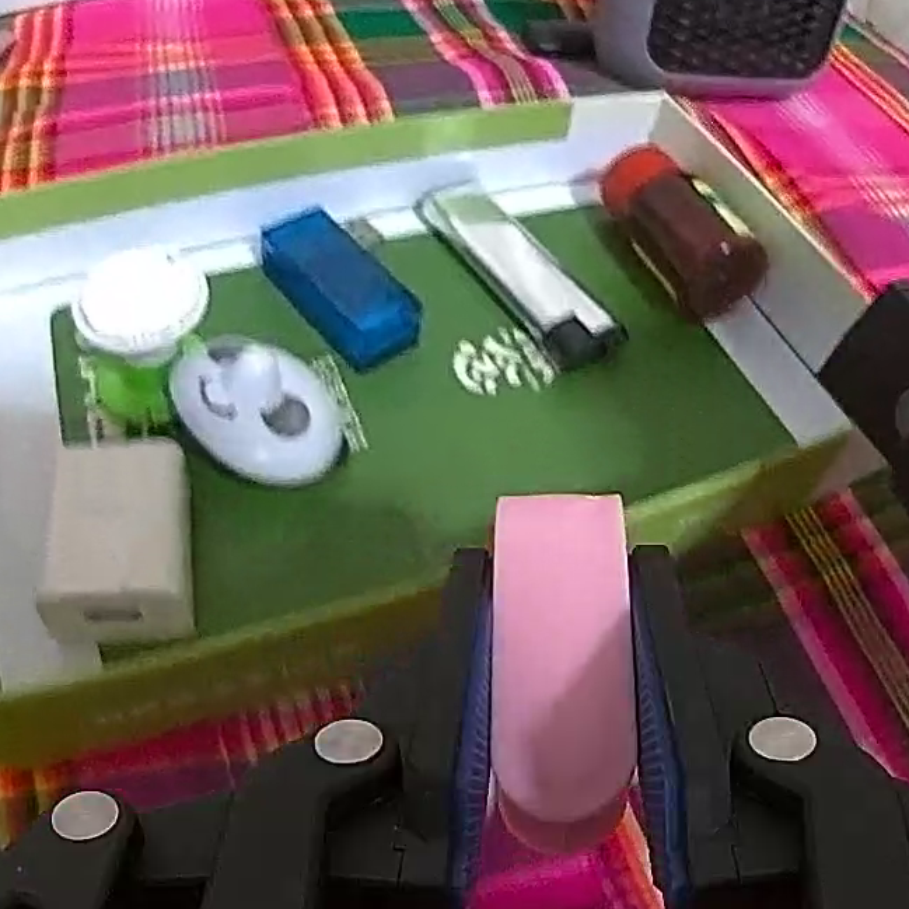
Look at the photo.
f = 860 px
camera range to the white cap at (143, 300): 0.19 metres.
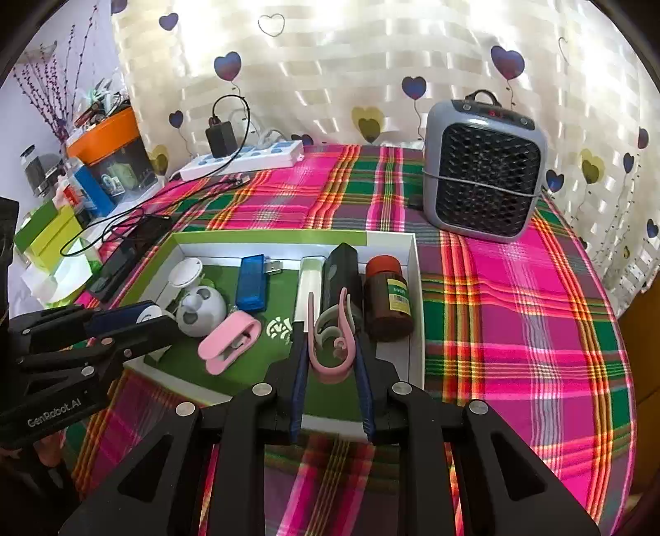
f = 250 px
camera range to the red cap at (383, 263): 0.17 metres.
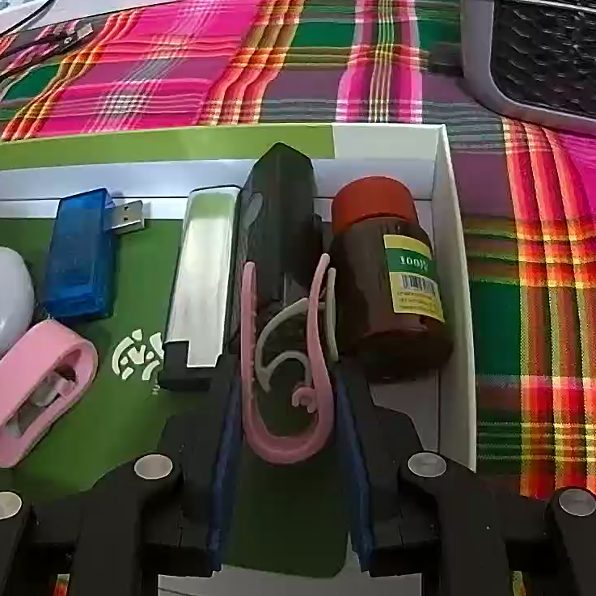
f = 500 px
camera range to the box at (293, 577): 0.11 metres.
